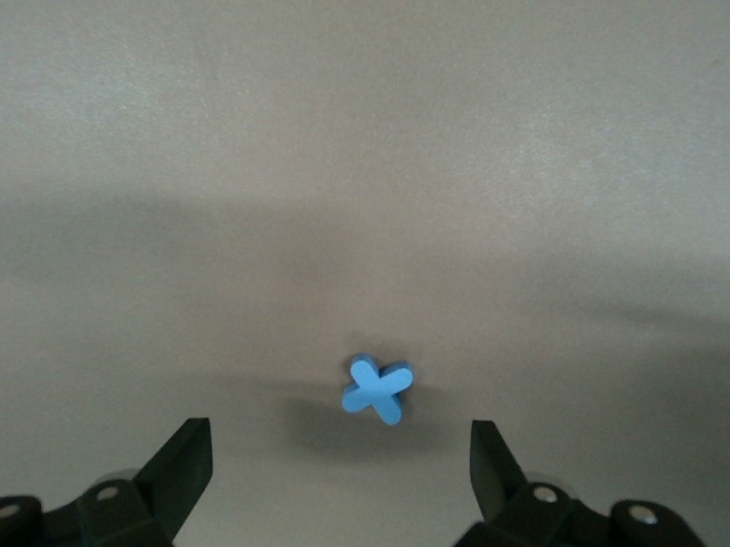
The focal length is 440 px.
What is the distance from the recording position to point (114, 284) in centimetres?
17.2

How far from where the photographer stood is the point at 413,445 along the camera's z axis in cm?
18.5

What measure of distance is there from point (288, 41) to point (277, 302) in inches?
3.77

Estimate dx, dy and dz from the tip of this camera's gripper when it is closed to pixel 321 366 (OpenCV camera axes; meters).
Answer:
(-0.009, -0.027, 0.014)

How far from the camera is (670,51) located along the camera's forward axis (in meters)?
0.16

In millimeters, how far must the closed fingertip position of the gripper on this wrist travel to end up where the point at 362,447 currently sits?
24

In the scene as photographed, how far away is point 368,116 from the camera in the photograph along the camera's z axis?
161 millimetres

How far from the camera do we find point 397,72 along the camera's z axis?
0.16 m

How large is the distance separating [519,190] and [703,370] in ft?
0.35

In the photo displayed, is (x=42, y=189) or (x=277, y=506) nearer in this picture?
(x=42, y=189)

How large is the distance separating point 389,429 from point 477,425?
1.97 inches

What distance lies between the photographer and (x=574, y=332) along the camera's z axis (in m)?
0.18

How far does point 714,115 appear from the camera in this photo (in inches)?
6.35

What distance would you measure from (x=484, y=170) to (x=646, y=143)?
0.200 ft

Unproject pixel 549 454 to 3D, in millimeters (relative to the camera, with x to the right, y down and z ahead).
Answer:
(76, 74, 186)

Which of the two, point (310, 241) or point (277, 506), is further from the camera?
point (277, 506)

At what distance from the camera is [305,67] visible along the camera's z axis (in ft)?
0.52

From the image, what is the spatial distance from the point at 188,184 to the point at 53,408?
0.11 metres

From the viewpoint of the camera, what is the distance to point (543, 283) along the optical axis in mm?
172

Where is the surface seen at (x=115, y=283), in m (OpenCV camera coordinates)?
(-0.099, 0.002, 0.172)

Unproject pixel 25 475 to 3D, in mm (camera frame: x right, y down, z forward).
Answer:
(-146, 84, 187)

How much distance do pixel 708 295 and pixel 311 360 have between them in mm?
160

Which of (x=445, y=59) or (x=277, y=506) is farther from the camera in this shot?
(x=277, y=506)

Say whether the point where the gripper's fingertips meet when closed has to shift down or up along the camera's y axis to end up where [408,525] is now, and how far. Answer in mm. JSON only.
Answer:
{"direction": "down", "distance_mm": 46}

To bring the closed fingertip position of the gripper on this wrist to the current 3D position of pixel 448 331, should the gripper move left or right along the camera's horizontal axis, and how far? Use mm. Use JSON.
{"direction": "right", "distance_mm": 42}
